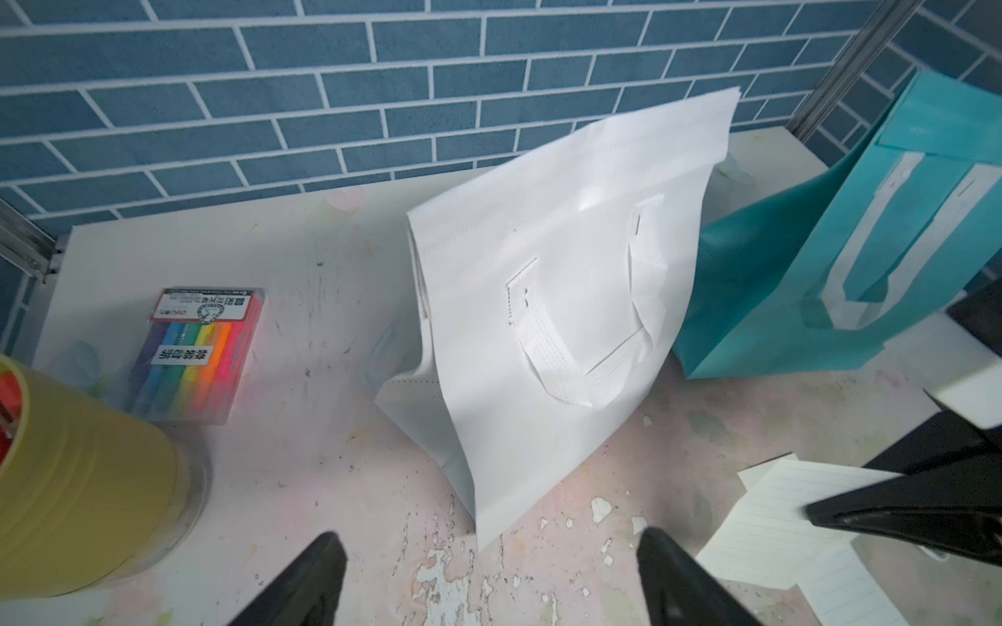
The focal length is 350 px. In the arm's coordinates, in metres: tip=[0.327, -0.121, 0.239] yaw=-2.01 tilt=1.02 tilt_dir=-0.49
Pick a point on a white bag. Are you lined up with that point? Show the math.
White bag: pixel (555, 249)
Where the gripper would land, going straight down: (465, 556)
Gap right in the image ≈ 0.036 m
Gap up in the image ≈ 0.125 m
Image right, in the arm's axes = (cos(yaw), sin(yaw)) = (cos(-2.01), sin(-2.01)) = (-0.425, -0.905)
Image up, in the arm's axes = (-sin(yaw), cos(yaw)) = (0.905, -0.425)
Move = gap right × image right + gap up × image up = 0.036 × (-0.425, -0.905) + 0.125 × (0.905, -0.425) = (0.098, -0.086) m
Target = tip + move = (0.327, -0.121) + (0.098, -0.086) = (0.425, -0.207) m
Distance to move = √(0.098² + (-0.086)²) = 0.130 m
Lined up (within 0.02 m)? 0.130 ≥ 0.02, so no
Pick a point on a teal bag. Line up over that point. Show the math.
Teal bag: pixel (840, 259)
Where the gripper would land, going straight down: (465, 556)
Gap right in the image ≈ 0.295 m
Gap up in the image ≈ 0.193 m
Image right, in the arm's axes = (cos(yaw), sin(yaw)) = (cos(-2.01), sin(-2.01)) = (-0.425, -0.905)
Image up, in the arm's axes = (-sin(yaw), cos(yaw)) = (0.905, -0.425)
Move = gap right × image right + gap up × image up = 0.295 × (-0.425, -0.905) + 0.193 × (0.905, -0.425) = (0.049, -0.349) m
Target = tip + move = (0.327, -0.121) + (0.049, -0.349) = (0.376, -0.470) m
Distance to move = √(0.049² + (-0.349)²) = 0.352 m
Lined up before moving (within 0.02 m)? 0.352 ≥ 0.02, so no
